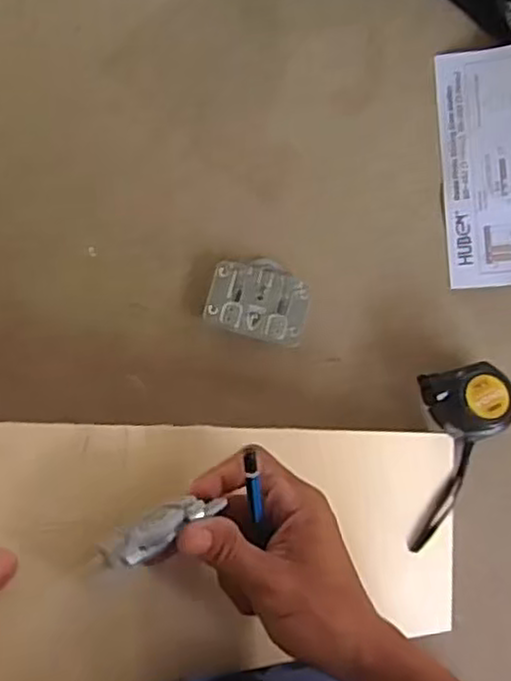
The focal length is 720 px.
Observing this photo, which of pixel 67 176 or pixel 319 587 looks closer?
pixel 319 587

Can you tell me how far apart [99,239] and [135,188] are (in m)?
0.05

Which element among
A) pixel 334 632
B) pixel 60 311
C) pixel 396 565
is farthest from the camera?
pixel 60 311

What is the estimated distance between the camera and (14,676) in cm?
38.7

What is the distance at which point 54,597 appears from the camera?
0.40 meters

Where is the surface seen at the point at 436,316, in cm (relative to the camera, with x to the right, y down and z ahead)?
(15.3, -2.0, 60.6)

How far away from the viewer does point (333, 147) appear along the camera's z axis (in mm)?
611

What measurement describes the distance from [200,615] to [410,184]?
0.38 metres

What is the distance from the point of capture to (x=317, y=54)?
62.4 centimetres

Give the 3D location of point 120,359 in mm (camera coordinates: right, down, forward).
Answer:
(-108, 15, 589)

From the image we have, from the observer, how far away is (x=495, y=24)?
2.031 feet

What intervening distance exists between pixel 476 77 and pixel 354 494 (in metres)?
0.37

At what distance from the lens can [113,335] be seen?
1.945 ft

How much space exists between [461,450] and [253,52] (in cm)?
37.9

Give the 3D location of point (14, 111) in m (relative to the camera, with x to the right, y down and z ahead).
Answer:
(-0.202, -0.193, 0.616)

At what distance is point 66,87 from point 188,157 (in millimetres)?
121

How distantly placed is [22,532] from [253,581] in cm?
12.6

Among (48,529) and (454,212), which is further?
(454,212)

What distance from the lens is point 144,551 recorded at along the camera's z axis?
1.184ft

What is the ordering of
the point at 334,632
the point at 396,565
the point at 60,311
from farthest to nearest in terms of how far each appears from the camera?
the point at 60,311 → the point at 396,565 → the point at 334,632

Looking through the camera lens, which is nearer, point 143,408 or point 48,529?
point 48,529

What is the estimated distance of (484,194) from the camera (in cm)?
60.6

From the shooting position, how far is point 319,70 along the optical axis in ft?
2.04
